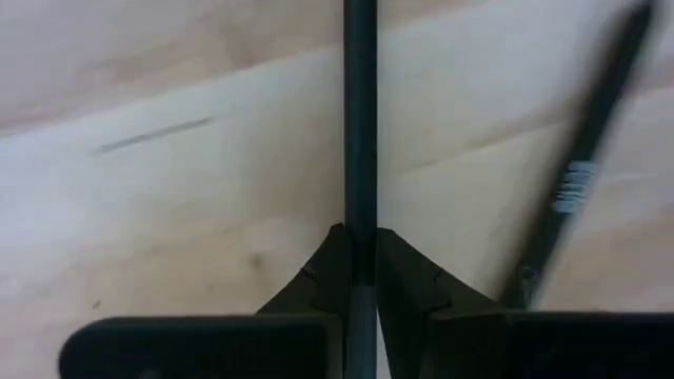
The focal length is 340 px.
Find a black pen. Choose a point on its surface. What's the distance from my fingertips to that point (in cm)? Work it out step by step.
Where the fingertips would meet: at (368, 245), depth: about 10.9 cm
Black pen: at (579, 164), depth: about 11.5 cm
Ahead = object depth - fingertip depth = 11.5 - 10.9 = 0.6 cm
Right of the fingertips: about 7.3 cm
Down from the fingertips: about -2.6 cm
Total distance = sqrt(ahead^2 + right^2 + down^2) = sqrt(0.6^2 + 7.3^2 + (-2.6)^2) = 7.8 cm
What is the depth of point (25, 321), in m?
0.102
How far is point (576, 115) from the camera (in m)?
0.120
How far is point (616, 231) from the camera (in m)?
0.126
